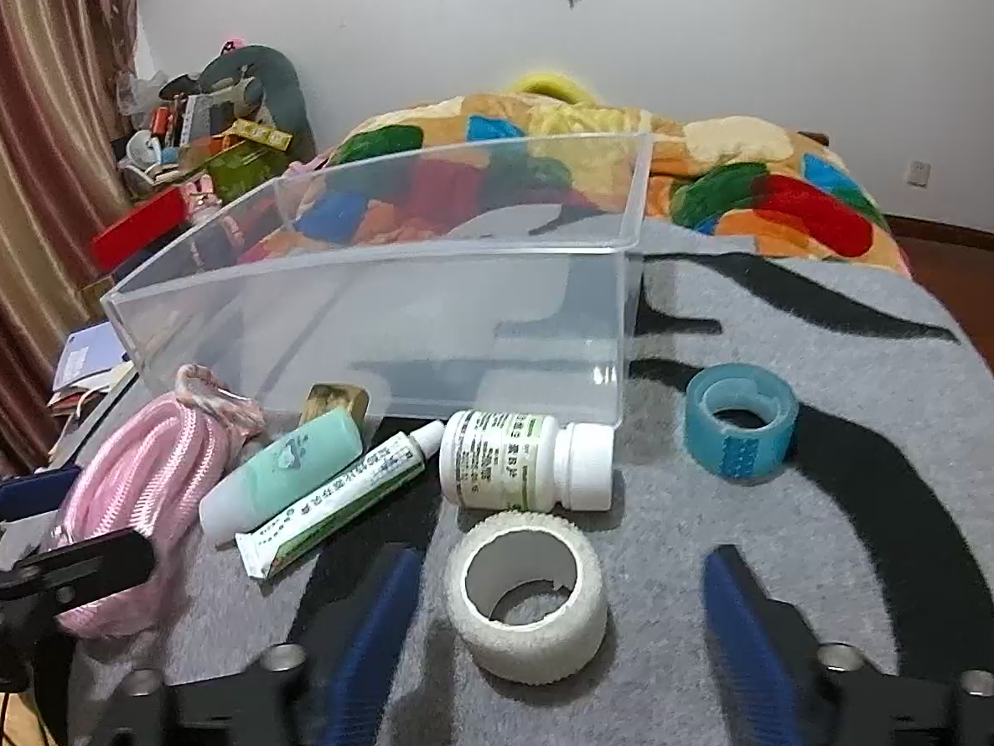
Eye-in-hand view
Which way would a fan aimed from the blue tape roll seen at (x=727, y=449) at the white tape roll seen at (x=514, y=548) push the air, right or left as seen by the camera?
Left.
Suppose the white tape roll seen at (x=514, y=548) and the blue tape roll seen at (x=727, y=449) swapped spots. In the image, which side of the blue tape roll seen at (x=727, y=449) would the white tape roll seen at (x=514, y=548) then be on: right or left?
Right.
